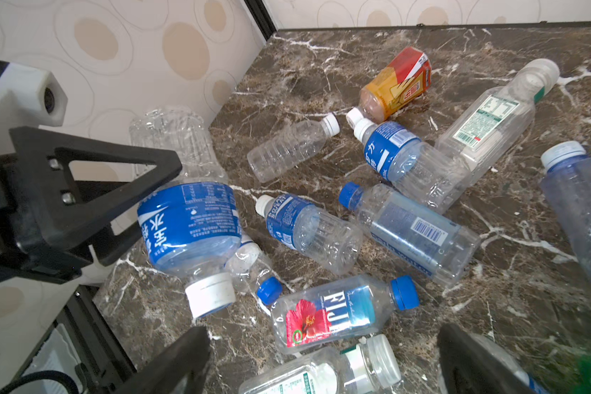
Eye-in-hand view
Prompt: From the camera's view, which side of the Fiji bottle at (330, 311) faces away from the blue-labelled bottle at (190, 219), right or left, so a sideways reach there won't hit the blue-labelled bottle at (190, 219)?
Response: right

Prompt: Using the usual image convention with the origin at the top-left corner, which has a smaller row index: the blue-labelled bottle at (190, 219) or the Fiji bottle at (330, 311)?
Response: the blue-labelled bottle

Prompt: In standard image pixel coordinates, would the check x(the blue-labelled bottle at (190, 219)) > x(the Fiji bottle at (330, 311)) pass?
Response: no

